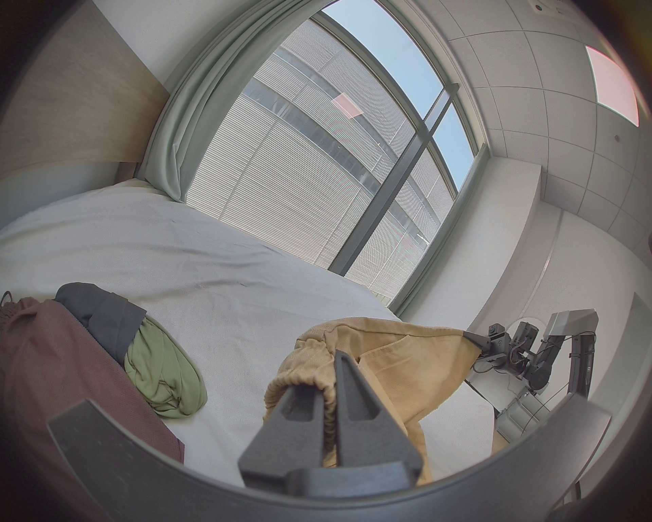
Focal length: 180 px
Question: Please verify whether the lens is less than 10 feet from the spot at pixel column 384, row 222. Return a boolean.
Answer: True

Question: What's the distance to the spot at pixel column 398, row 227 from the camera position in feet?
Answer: Around 5.5 feet.

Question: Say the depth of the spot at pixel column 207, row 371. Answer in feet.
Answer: Around 0.7 feet.

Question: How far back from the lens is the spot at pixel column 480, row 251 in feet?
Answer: Around 5.3 feet.

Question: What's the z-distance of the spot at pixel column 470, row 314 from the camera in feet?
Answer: Around 4.9 feet.

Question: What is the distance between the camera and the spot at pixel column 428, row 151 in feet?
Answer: Around 4.9 feet.

